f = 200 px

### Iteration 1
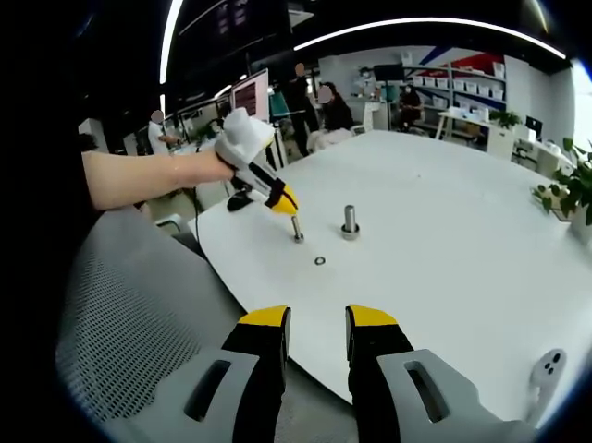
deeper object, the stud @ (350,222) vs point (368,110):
point (368,110)
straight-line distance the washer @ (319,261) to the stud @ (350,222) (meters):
0.09

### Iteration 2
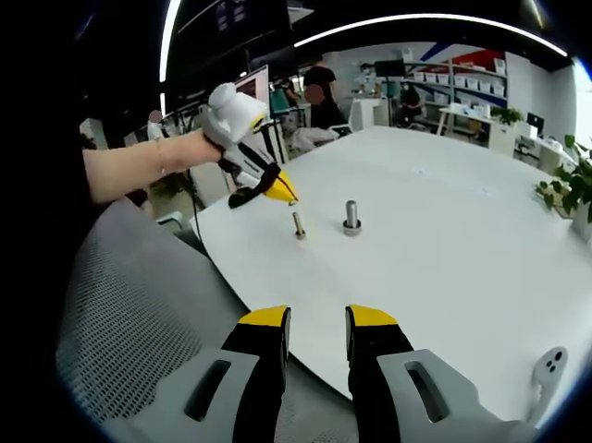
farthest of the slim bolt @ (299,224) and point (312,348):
slim bolt @ (299,224)
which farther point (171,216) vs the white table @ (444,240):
point (171,216)
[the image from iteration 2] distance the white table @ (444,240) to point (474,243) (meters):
0.07
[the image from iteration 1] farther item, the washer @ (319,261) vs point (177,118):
point (177,118)
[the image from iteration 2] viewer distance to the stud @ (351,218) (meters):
0.36
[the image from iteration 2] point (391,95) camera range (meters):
3.56
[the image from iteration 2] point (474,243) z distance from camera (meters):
0.29
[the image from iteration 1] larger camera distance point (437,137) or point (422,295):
point (437,137)
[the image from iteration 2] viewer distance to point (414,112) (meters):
3.72
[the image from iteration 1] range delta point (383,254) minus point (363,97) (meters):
-4.00
